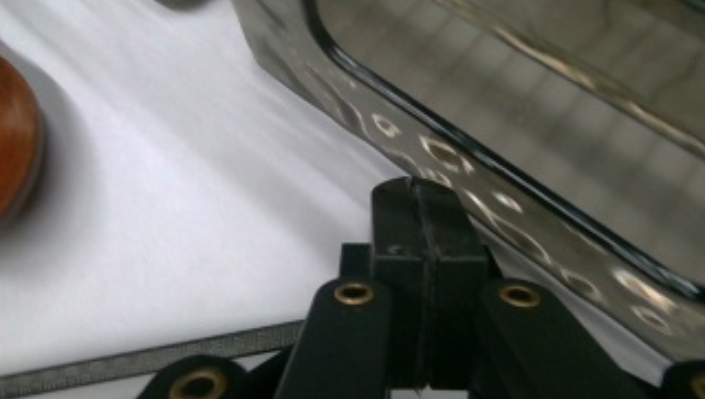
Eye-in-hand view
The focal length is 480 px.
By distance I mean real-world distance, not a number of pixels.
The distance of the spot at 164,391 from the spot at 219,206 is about 6 cm.
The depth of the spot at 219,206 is 12 cm.
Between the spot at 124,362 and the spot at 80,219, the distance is 4 cm.
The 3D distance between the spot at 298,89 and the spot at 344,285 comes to 7 cm.
